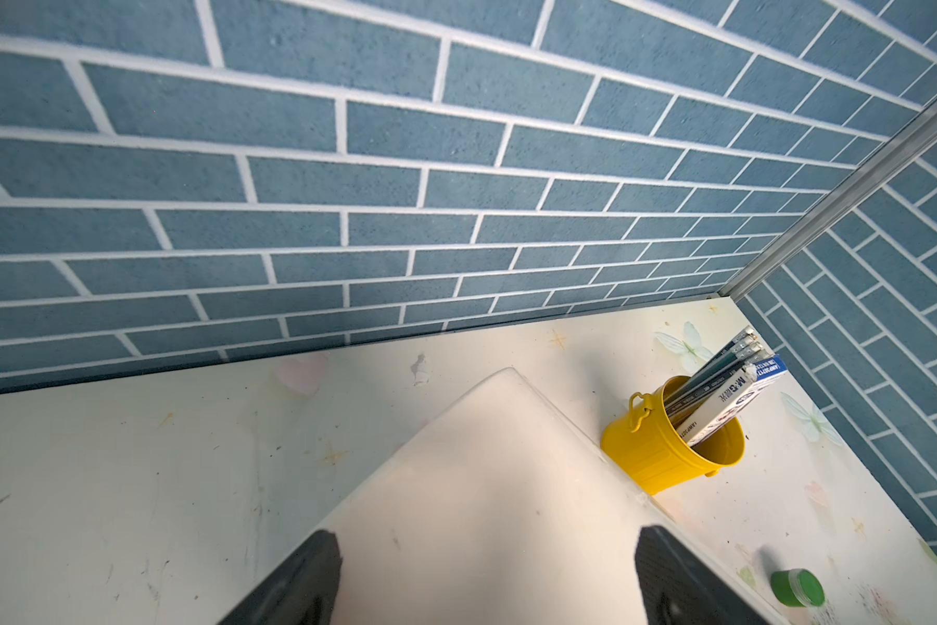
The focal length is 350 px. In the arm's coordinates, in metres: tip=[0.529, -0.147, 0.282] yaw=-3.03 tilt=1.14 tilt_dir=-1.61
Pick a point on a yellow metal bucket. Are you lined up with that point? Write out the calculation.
Yellow metal bucket: pixel (643, 444)
Going straight down, the gripper lands at: (466, 547)
Gap right in the image ≈ 0.236 m
Gap up in the image ≈ 0.120 m
Image right, in the arm's axes = (cos(yaw), sin(yaw)) = (cos(-3.03), sin(-3.03)) = (-0.994, -0.111)
Image up, in the arm's axes = (-sin(yaw), cos(yaw)) = (0.111, -0.994)
Move = gap right · image right + gap up · image up = 0.236 · (-0.994, -0.111) + 0.120 · (0.111, -0.994) = (-0.221, -0.145) m
New position = tip + move = (0.529, -0.147) + (-0.221, -0.145) = (0.308, -0.292) m
Length of the move = √((-0.221)² + (-0.145)²) = 0.264 m
Lined up (within 0.02 m)? 0.264 ≥ 0.02, so no
